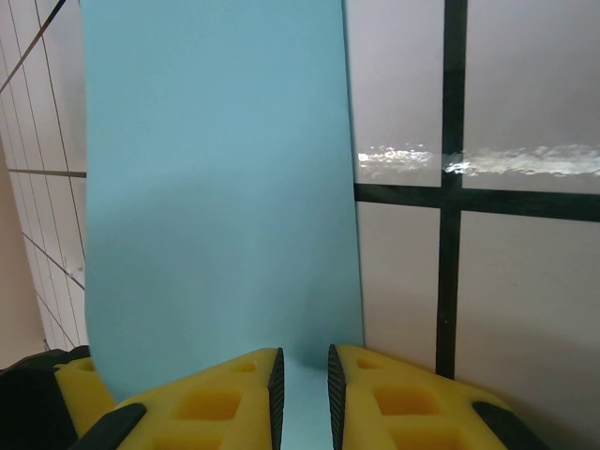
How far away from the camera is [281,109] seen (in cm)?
9.3

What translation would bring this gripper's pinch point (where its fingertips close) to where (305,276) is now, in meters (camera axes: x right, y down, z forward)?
(-0.001, -0.022, 0.006)

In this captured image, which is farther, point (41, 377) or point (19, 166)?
point (19, 166)

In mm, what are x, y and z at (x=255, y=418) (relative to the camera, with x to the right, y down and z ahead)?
(-7, 31, 61)

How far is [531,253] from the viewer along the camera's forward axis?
0.194 ft

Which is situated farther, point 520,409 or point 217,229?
point 217,229

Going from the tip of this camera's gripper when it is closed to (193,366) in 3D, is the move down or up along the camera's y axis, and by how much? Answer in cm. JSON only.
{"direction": "down", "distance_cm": 2.4}

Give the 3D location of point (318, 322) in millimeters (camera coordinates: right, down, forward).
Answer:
(5, 25, 99)

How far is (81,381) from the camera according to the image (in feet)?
0.498

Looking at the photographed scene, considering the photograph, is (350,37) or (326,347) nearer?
(350,37)

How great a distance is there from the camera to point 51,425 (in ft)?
0.509

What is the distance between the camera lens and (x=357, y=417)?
6.1 cm

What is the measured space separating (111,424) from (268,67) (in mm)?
83

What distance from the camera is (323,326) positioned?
0.322 feet

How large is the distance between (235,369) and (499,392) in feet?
0.167

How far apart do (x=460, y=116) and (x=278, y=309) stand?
7.2 cm

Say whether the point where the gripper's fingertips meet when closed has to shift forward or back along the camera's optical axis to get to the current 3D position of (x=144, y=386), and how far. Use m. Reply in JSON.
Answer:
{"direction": "forward", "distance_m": 0.063}

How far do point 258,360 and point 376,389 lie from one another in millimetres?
26

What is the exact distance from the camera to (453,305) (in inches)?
2.79

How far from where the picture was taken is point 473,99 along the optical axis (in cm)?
6.1

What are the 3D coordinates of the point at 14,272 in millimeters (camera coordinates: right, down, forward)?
(-479, 73, 616)

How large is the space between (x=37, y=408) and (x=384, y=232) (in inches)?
6.58

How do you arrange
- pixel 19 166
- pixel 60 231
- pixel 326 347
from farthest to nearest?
1. pixel 19 166
2. pixel 60 231
3. pixel 326 347

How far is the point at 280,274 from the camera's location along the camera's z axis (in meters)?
0.106

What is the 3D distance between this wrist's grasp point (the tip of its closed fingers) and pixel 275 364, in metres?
0.014

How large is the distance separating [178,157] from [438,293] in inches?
4.08

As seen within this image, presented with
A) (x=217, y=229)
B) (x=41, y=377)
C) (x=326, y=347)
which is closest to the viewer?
(x=326, y=347)
